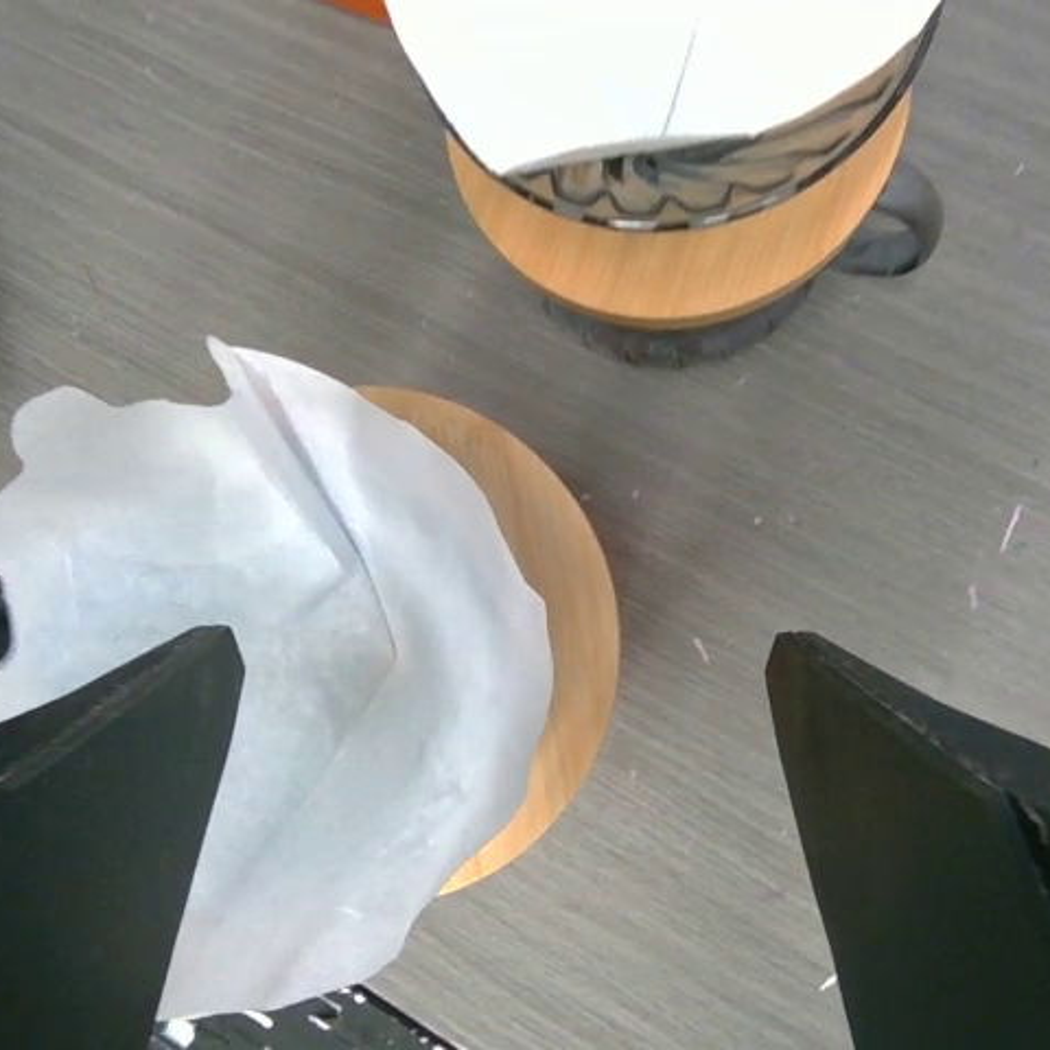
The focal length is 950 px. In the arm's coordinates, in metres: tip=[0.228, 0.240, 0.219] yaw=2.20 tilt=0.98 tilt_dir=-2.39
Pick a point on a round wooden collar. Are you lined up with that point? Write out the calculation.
Round wooden collar: pixel (685, 278)
Spot straight below the gripper: (496, 651)
Gap right in the picture ≈ 0.031 m
Gap up in the picture ≈ 0.092 m
Picture right, in the arm's axes = (cos(yaw), sin(yaw)) = (cos(2.20), sin(2.20)) = (-0.589, 0.808)
Picture up, in the arm's axes = (-sin(yaw), cos(yaw)) = (-0.808, -0.589)
Move = gap right × picture right + gap up × picture up = 0.031 × (-0.589, 0.808) + 0.092 × (-0.808, -0.589) = (-0.093, -0.029) m
New position = tip + move = (0.228, 0.240) + (-0.093, -0.029) = (0.135, 0.211) m
Length of the move = √((-0.093)² + (-0.029)²) = 0.097 m
Lined up (within 0.02 m)? 0.097 ≥ 0.02, so no
